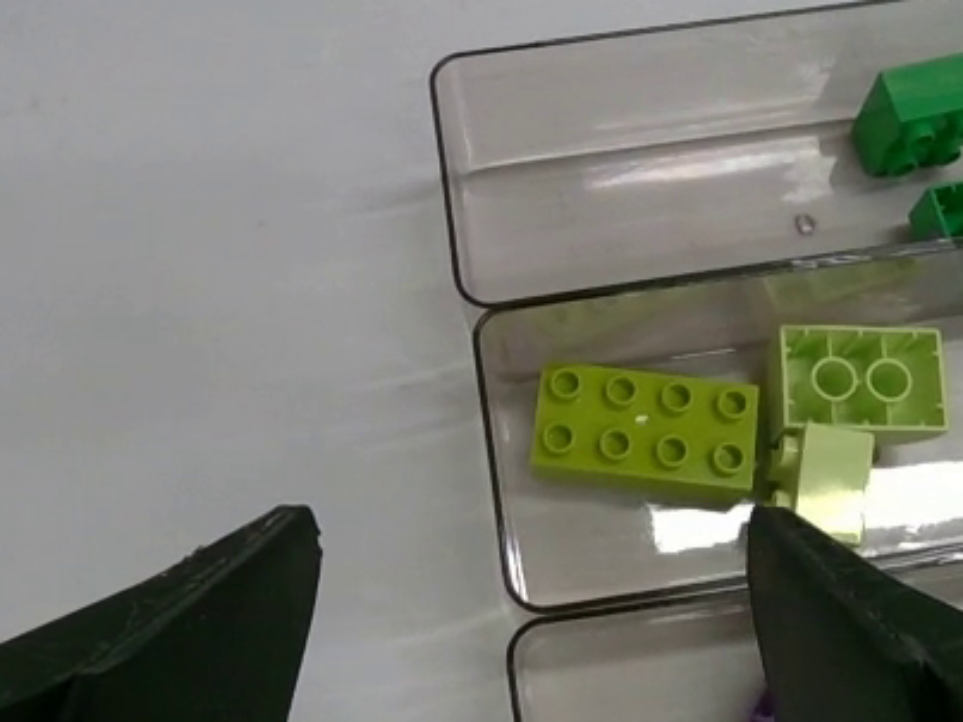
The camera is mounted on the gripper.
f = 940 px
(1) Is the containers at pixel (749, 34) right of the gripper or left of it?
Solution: right
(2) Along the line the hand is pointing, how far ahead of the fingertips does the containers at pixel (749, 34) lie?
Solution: 17.4cm
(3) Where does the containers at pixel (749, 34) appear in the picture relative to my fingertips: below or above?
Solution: above
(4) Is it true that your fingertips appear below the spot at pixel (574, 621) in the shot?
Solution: no
